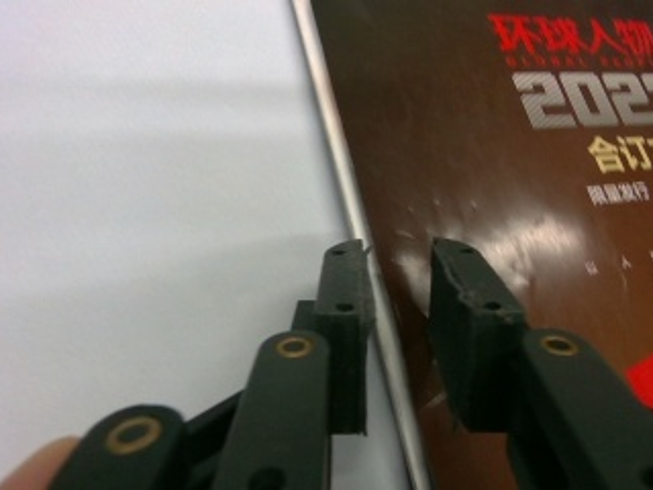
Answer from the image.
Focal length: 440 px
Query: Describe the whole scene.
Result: A black two-jaw gripper reaches toward the edge of a brown book or magazine with red, silver and yellow lettering on its cover. The book lies on a plain white surface, and what looks like a fingertip shows in the bottom left corner.
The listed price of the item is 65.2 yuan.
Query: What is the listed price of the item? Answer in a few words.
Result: 65.2 yuan
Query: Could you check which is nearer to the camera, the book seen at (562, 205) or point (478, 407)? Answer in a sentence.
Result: Between the book seen at (562, 205) and point (478, 407), the lens is nearest to point (478, 407).
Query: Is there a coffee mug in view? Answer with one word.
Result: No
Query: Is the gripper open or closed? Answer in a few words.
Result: It is partly open.
